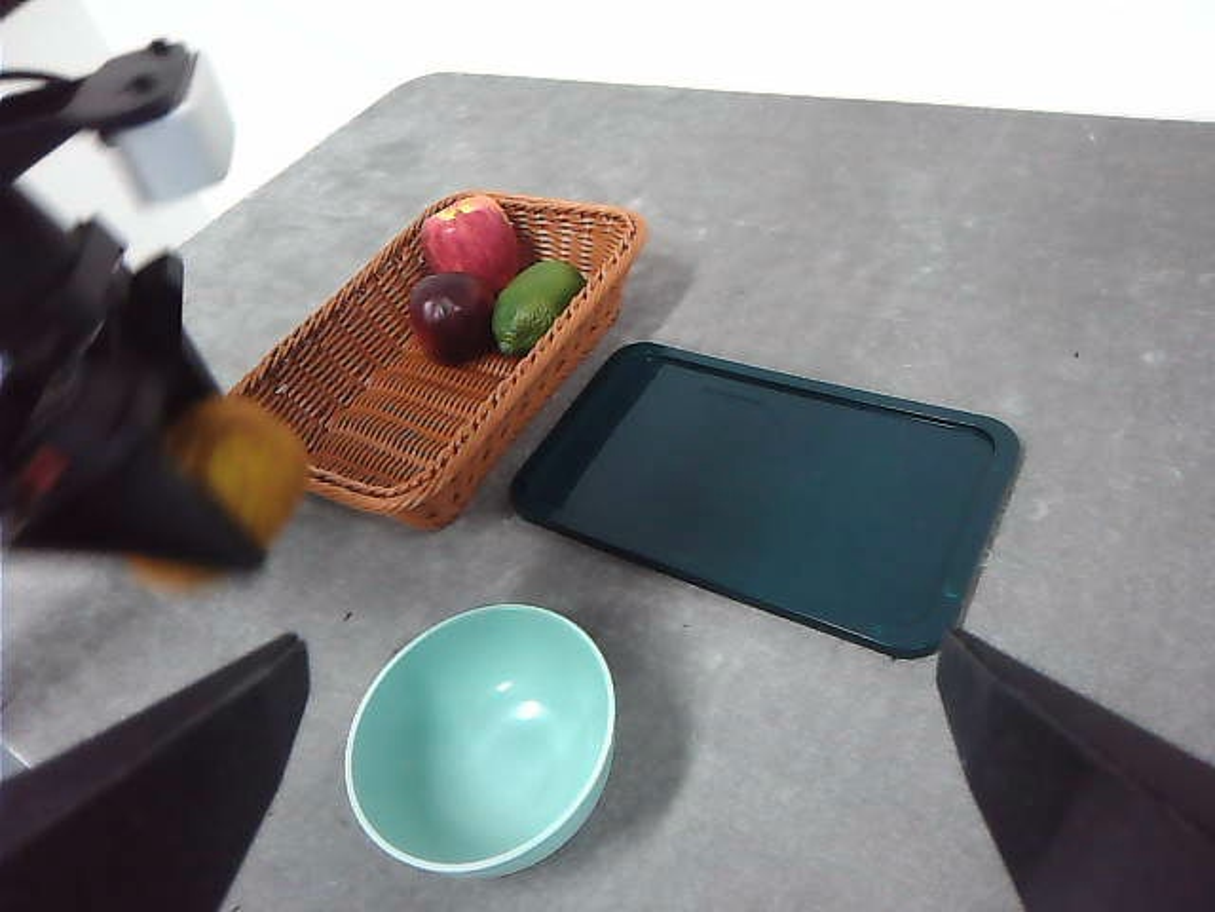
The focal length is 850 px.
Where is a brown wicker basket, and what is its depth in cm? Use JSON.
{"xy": [403, 432], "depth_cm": 57.6}
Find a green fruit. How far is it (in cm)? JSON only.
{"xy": [545, 285], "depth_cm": 57.4}
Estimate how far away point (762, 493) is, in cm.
48.8
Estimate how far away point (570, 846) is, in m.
0.384
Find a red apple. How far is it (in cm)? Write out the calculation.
Location: (466, 236)
Opposite edges: (431, 269), (512, 228)
Size in pixels = √((512 − 431)² + (269 − 228)²) = 91 px
Actual size ≈ 6.6 cm
Distance = focal length × actual size ÷ size in pixels = 850 × 6.6 ÷ 91 = 61.6 cm
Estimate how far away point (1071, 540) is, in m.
0.434
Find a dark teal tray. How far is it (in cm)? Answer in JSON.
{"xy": [838, 508], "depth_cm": 47.0}
